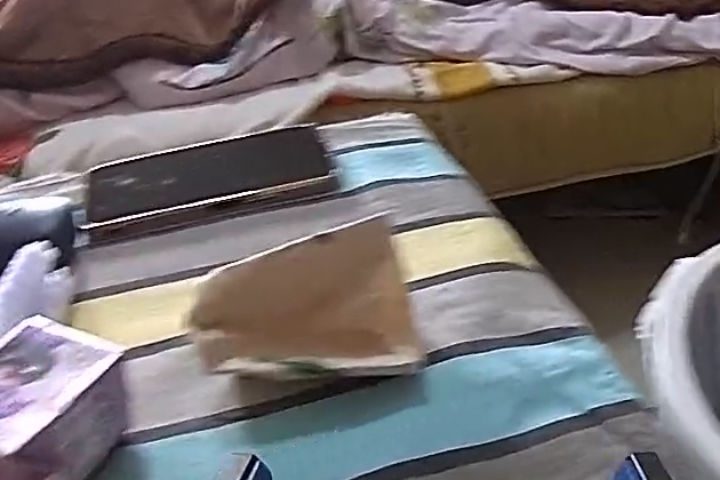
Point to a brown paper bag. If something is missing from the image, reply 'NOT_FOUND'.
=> [320, 312]
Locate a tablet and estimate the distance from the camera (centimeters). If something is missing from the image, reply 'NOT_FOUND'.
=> [212, 174], 40.8 centimeters
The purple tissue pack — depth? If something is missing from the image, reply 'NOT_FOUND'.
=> 20.3 centimeters
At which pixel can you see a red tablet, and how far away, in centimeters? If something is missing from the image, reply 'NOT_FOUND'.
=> NOT_FOUND
